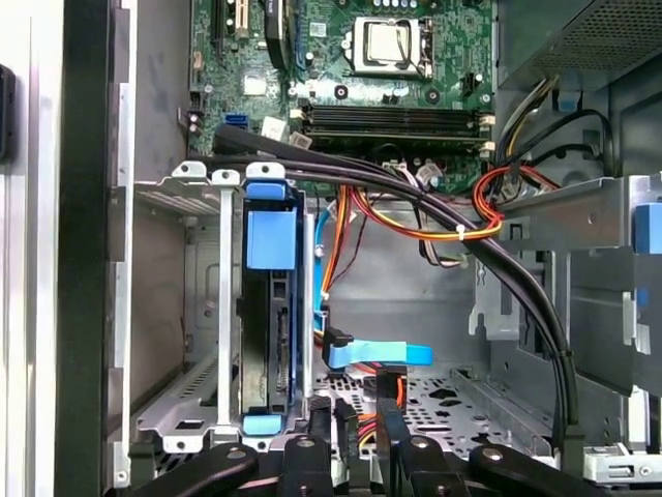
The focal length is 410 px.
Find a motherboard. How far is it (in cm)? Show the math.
Position in the image: (383, 82)
Endpoints: (190, 96), (491, 96)
Size in pixels = 491 - 190 = 301 px
Actual size: about 24.2 cm
Depth = focal length * actual size / size in pixels = 410 * 24.2 / 301 = 33.0 cm
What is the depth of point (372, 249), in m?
0.347
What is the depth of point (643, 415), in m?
0.187
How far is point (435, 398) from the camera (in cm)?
28.8
